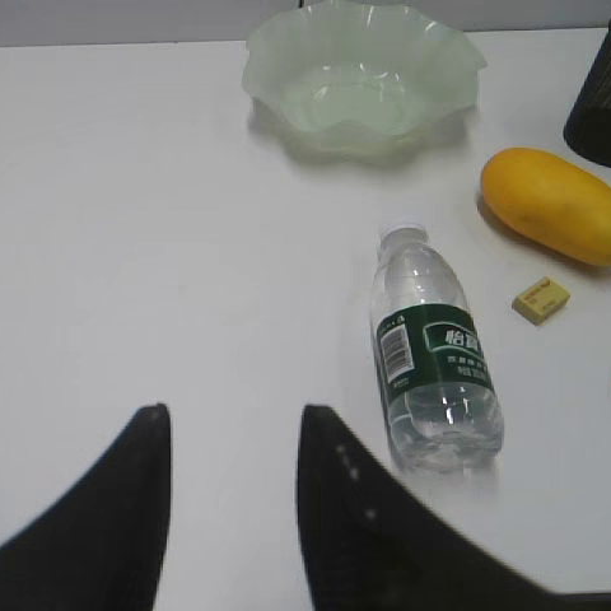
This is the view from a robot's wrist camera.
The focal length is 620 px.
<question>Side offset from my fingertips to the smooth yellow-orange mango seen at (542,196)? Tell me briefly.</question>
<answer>Roughly 8.9 inches right.</answer>
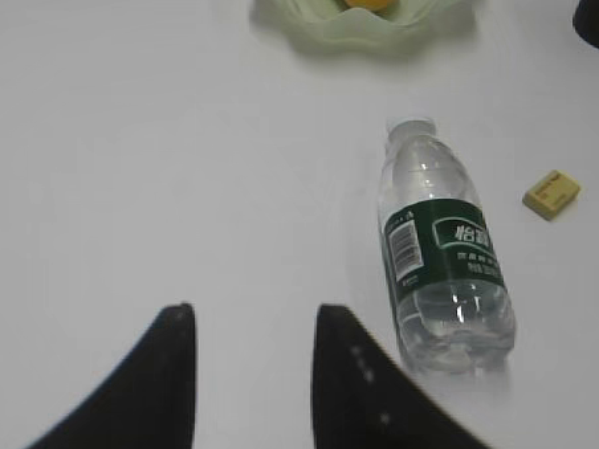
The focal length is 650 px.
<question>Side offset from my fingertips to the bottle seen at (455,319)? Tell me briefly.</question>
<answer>Roughly 4.3 inches right.</answer>
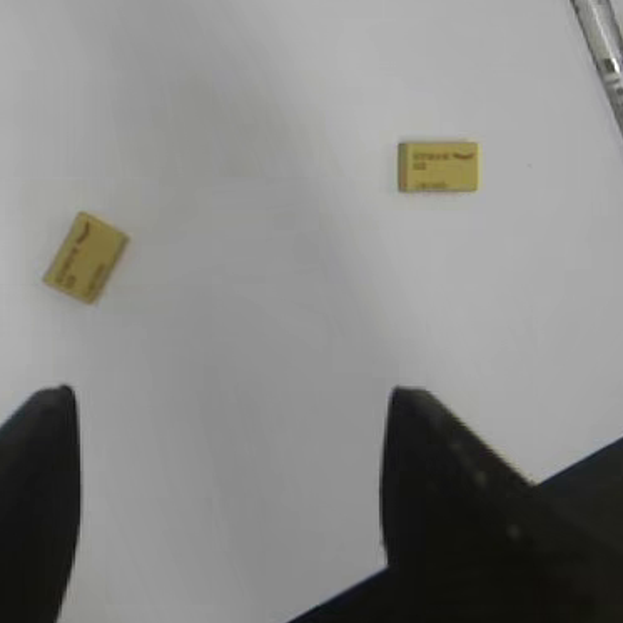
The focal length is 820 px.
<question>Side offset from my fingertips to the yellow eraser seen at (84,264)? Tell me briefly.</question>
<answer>Roughly 2.2 inches left.</answer>
